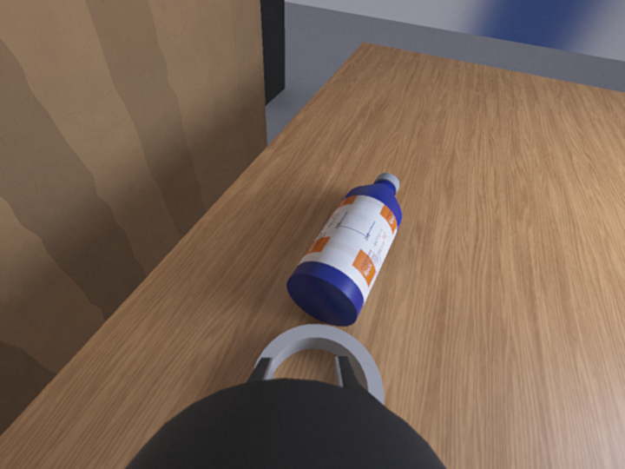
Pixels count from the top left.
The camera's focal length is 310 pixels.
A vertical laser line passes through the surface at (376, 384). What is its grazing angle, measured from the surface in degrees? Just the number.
90
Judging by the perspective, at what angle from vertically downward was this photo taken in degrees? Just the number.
42
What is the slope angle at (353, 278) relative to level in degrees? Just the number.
35
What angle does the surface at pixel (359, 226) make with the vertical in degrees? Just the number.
85
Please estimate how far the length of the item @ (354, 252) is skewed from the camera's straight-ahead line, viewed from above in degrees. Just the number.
23
